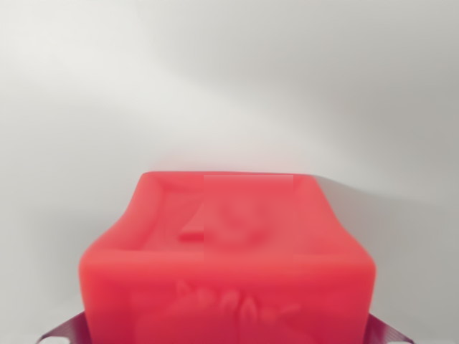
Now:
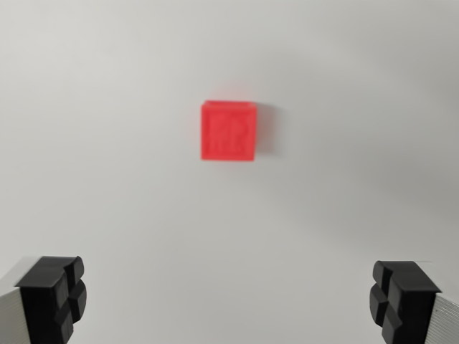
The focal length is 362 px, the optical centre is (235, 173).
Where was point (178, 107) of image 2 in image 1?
[48, 195]
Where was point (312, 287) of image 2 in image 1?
out of view
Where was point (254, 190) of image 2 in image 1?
out of view
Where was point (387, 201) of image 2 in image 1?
out of view
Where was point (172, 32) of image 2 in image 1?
out of view
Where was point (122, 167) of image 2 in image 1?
out of view
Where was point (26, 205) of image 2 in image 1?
out of view
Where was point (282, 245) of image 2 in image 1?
out of view
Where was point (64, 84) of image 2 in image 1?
out of view
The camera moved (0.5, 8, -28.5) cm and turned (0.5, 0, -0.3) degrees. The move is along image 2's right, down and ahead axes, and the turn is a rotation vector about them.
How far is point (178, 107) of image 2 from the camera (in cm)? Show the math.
Match in image 1: (48, 195)
Lens distortion: small
Without the rotation = (48, 195) rotated by (-0.5, 0, 0.3) degrees = (48, 197)
Shift in x = 48 - 178 = -130 px
Pixels from centre = 48 - 235 = -187 px
Depth = (focal length · move right - pixels from centre · move ahead) / shift = (362 · 0.5 - (-187) · (-28.5)) / (-130) = (181 - 5329.5) / (-130) = -5148.5 / (-130) = 39.6 cm
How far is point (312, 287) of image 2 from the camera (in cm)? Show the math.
Match in image 1: out of view, so can't triangulate
Depth ≈ 45.9 cm
